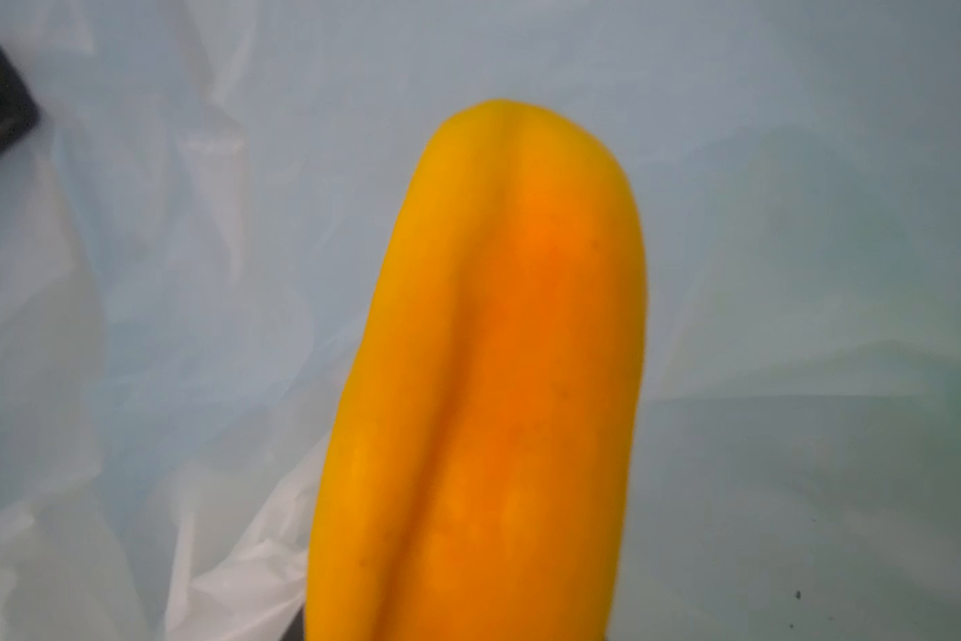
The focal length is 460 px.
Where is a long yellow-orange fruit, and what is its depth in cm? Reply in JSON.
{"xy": [480, 429], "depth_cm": 6.1}
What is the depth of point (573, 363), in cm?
6.2
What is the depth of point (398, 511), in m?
0.060
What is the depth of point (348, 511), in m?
0.061
